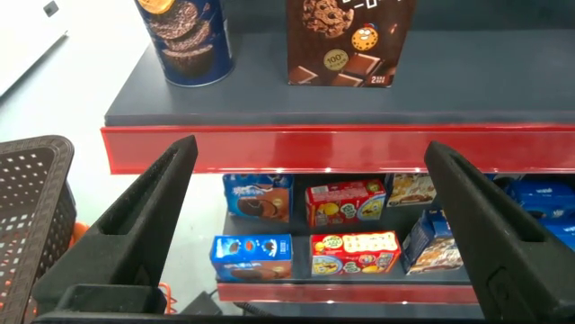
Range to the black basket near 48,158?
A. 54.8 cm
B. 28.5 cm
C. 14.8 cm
B
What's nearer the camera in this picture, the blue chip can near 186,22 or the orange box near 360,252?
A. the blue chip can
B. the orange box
A
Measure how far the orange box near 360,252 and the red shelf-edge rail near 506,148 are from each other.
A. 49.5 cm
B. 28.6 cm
B
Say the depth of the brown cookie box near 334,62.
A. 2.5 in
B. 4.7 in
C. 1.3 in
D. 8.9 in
D
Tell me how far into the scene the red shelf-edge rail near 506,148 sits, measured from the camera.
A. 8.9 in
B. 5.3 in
A
